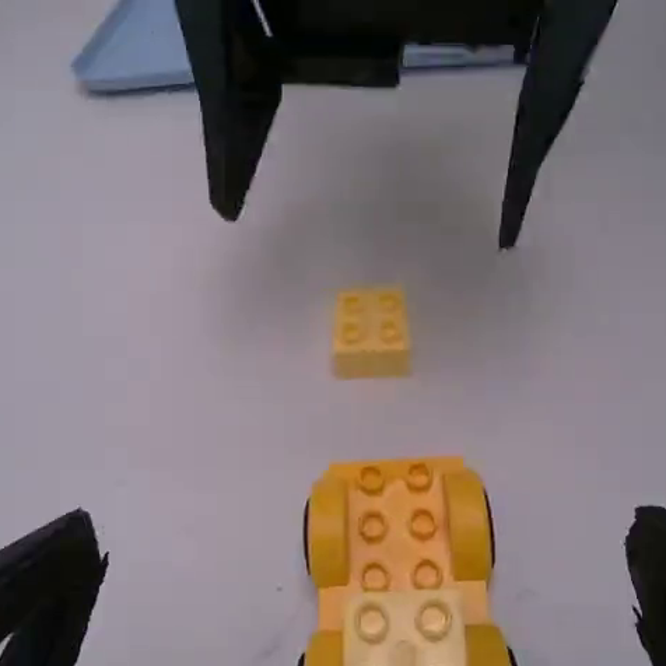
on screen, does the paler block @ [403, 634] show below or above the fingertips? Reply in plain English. The paler block @ [403, 634] appears below the fingertips in the image.
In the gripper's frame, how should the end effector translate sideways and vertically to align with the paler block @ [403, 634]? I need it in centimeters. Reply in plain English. In the end effector's frame, pointing the fingers straight at the paler block @ [403, 634] calls for a shift of 1.0 cm to the right and 5.9 cm down.
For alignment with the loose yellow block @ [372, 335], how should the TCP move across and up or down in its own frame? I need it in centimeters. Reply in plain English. The sideways and vertical offset from the gripper's axis to the loose yellow block @ [372, 335] is 0.3 cm to the right and 2.5 cm down.
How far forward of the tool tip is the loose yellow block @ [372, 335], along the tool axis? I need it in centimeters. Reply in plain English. Ignoring sideways offset, the loose yellow block @ [372, 335] is ahead of the fingertips along the approach axis by 13.6 cm.
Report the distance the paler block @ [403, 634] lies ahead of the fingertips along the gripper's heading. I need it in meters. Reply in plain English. The forward offset of the paler block @ [403, 634] from the gripper's fingertips along the tool axis is 0.024 m.
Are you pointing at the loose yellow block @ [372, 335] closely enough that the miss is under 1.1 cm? no
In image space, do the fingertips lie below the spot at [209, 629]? No.
